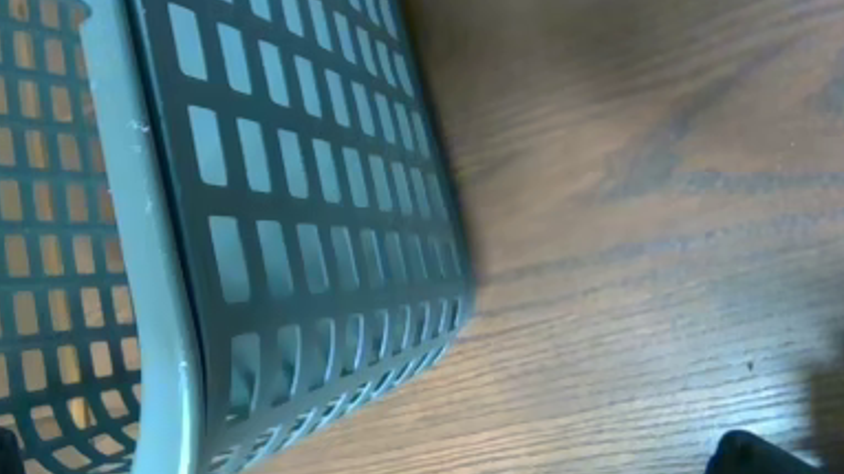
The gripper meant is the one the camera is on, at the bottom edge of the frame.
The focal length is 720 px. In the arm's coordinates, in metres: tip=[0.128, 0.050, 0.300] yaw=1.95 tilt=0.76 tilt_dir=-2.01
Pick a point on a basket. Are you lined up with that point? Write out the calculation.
Basket: pixel (199, 151)
Spot straight below the gripper: (697, 324)
Gap right in the picture ≈ -0.086 m
Gap up in the picture ≈ 0.058 m
Picture right, in the arm's axes = (cos(yaw), sin(yaw)) = (cos(1.95), sin(1.95)) = (-0.370, 0.929)
Picture up, in the arm's axes = (-sin(yaw), cos(yaw)) = (-0.929, -0.370)
Move = gap right · picture right + gap up · picture up = -0.086 · (-0.370, 0.929) + 0.058 · (-0.929, -0.370) = (-0.022, -0.101) m
New position = tip + move = (0.128, 0.050) + (-0.022, -0.101) = (0.106, -0.051) m
Length of the move = √((-0.022)² + (-0.101)²) = 0.103 m
Lined up (within 0.02 m)? 0.103 ≥ 0.02, so no
